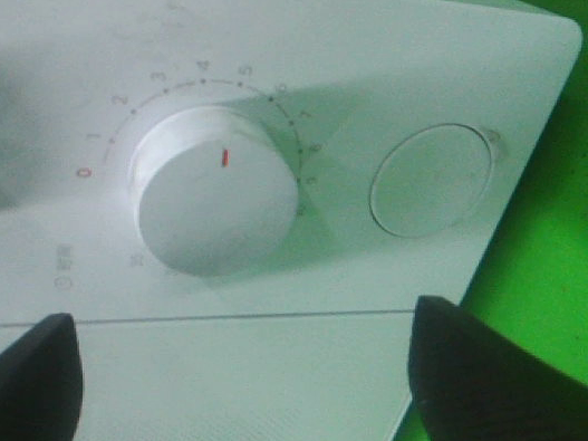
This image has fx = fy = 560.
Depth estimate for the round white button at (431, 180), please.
It's 14.9 centimeters away.
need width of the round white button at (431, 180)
I'd estimate 3.4 centimeters.
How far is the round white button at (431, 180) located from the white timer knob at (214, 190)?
Just about 6.4 centimeters.
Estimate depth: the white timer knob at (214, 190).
11.9 centimeters or so.
